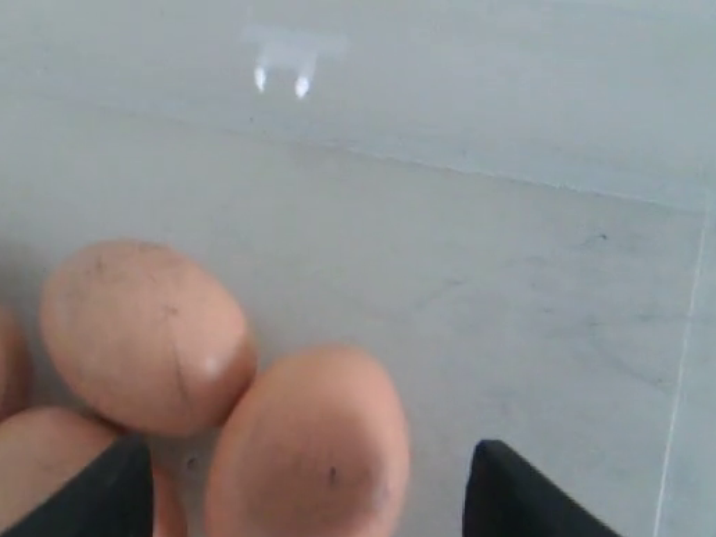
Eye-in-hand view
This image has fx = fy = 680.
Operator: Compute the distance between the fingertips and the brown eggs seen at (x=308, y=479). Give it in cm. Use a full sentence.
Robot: The brown eggs seen at (x=308, y=479) lie roughly 1.2 centimetres from the fingertips.
